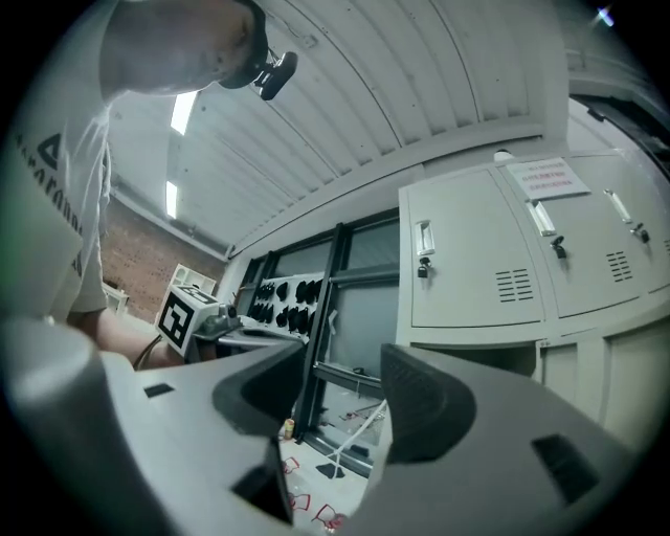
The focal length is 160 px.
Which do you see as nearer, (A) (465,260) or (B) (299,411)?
(A) (465,260)

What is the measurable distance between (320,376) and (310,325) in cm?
50.9

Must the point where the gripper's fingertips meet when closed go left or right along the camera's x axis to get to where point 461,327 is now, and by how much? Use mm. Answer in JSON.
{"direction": "right", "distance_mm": 229}

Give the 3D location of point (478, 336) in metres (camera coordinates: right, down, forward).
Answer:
(0.244, 0.123, 0.215)

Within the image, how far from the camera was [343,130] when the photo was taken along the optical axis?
3.709ft

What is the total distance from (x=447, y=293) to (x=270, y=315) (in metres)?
2.23

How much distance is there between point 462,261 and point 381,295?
38.75 inches

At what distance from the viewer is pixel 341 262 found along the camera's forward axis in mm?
1708

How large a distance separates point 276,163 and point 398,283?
1.77 m

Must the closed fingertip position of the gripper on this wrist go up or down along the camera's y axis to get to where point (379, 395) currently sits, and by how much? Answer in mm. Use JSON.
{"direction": "down", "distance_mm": 766}

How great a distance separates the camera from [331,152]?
4.425 feet

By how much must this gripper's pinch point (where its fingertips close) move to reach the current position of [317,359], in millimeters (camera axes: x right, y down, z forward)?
(-195, 732, 1122)

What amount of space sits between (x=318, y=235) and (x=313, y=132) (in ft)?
4.07

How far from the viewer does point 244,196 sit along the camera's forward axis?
2.04 meters

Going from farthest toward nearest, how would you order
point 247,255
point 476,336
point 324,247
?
point 247,255 > point 324,247 > point 476,336

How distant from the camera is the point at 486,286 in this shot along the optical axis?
0.786 feet

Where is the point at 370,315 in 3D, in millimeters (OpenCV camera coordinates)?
(229, 384, 1222)

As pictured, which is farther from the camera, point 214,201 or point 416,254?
point 214,201

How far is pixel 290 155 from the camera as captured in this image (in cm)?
140.8

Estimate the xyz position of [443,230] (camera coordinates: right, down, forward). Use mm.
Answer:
(250, -91, 344)

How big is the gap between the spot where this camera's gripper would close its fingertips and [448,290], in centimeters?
28.8

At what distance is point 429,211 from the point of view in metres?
0.39

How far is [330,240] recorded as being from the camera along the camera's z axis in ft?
6.80

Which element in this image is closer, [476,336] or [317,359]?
[476,336]

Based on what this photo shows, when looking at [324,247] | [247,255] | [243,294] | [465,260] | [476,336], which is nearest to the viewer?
[476,336]

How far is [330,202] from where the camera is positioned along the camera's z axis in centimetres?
167.2

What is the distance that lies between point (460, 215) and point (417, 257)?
0.16 meters
